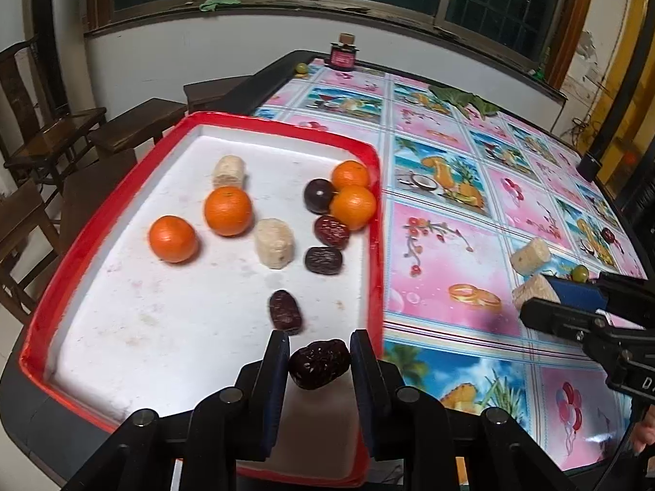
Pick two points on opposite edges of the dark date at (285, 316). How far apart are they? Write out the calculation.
Physical span ≈ 2.7 cm
Edge pixels: (277, 291), (291, 333)
Apparent span = √((291 - 277)² + (333 - 291)²) = 44 px
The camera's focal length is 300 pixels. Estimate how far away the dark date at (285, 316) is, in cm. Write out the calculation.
Distance from the camera = focal length · physical span / apparent span = 300 · 2.7 / 44 = 18.4 cm
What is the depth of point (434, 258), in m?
0.245
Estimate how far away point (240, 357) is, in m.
0.164
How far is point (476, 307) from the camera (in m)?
0.217
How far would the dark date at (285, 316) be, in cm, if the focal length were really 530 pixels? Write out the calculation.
Distance from the camera = focal length · physical span / apparent span = 530 · 2.7 / 44 = 32.5 cm
